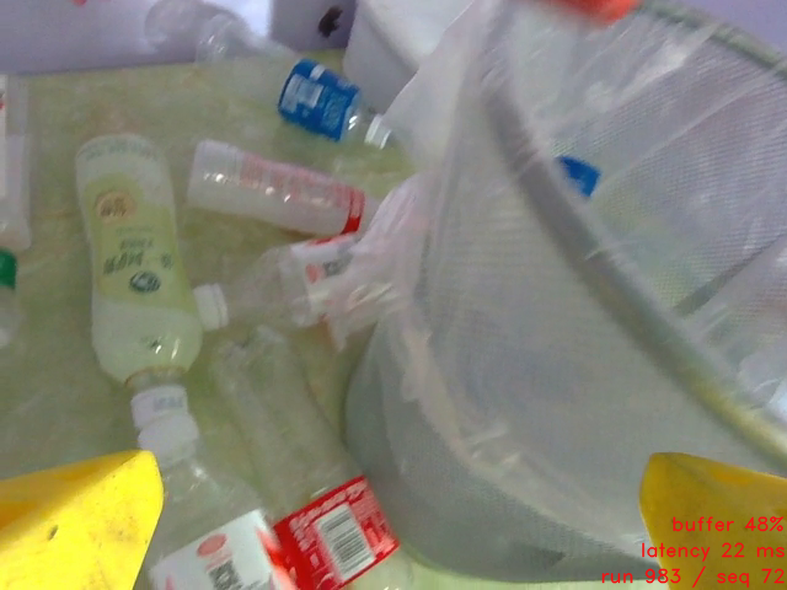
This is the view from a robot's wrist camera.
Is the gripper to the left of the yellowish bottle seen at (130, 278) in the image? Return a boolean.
False
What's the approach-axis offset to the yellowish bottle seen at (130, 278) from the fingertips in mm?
196 mm.
